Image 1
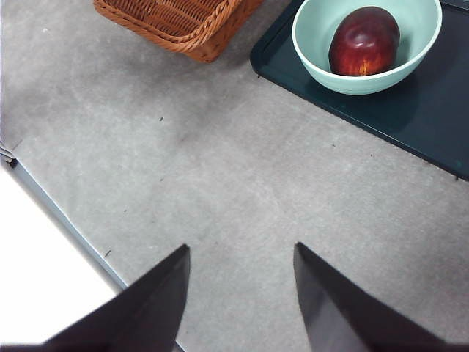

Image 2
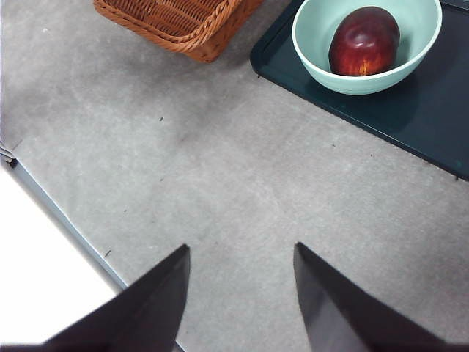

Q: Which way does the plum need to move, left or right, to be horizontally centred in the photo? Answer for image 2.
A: left
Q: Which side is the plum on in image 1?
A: right
